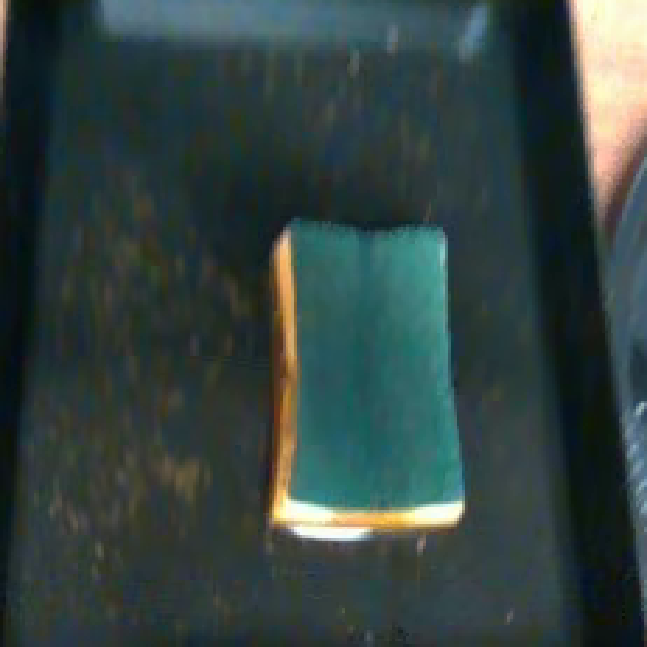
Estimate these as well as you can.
* **gripper opening for the green-yellow sponge (centimetres):** 5.4
* **depth of the green-yellow sponge (centimetres):** 27.1
* **the green-yellow sponge major axis length (centimetres):** 9.5
